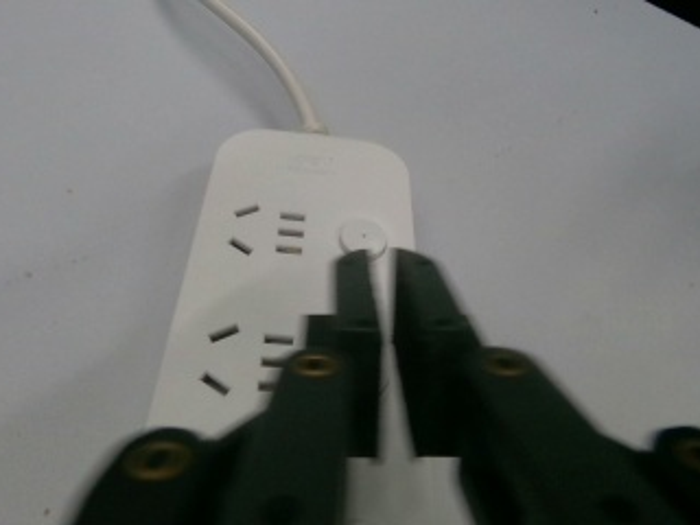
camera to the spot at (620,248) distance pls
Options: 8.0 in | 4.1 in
8.0 in
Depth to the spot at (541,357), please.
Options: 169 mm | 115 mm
169 mm
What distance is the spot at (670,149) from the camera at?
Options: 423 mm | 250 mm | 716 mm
250 mm
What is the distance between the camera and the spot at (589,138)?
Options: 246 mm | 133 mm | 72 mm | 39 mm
246 mm
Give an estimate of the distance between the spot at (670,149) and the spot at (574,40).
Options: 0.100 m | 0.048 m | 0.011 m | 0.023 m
0.100 m
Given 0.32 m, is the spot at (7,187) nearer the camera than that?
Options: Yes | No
Yes
